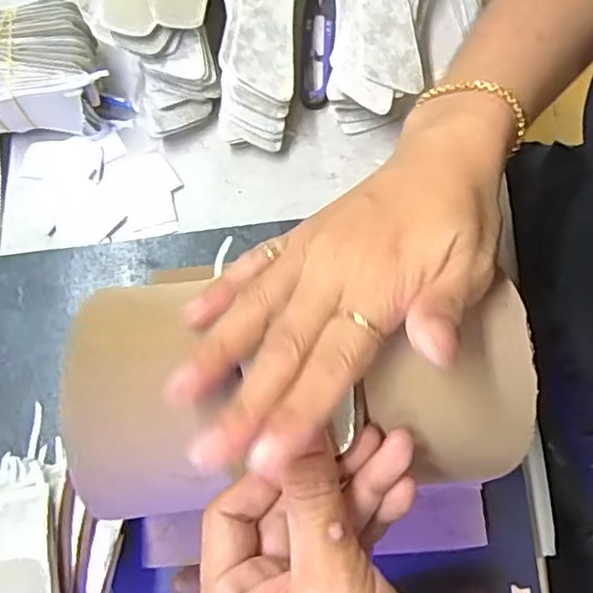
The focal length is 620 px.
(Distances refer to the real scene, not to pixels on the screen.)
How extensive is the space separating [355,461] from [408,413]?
2.8cm

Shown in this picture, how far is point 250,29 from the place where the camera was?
395mm

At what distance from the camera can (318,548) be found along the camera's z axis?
20.6 cm

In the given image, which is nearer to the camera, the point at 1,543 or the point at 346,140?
the point at 1,543

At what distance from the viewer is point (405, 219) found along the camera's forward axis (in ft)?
0.77

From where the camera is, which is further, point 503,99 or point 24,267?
point 24,267

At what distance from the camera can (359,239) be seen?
0.23 m

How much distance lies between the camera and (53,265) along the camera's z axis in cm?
38.7

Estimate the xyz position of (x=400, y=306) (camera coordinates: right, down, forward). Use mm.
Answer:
(38, 3, 223)

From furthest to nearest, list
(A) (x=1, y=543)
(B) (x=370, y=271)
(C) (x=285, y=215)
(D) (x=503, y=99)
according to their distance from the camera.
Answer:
1. (C) (x=285, y=215)
2. (A) (x=1, y=543)
3. (D) (x=503, y=99)
4. (B) (x=370, y=271)

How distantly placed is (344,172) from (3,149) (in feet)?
0.74

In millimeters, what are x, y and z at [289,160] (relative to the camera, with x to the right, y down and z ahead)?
(-4, -92, 418)

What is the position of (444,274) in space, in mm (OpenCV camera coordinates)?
(54, -8, 223)

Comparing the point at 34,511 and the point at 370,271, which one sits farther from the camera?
the point at 34,511

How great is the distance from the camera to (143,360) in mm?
252

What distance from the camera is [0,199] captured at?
42.0 cm

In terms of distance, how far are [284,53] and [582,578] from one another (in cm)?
47.8

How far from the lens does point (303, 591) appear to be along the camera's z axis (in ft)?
0.67

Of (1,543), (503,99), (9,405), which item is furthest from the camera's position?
(9,405)

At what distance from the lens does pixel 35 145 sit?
1.390ft

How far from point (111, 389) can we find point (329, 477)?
0.09m

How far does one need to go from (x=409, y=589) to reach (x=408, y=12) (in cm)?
35.0

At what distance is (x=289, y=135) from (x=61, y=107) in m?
0.14
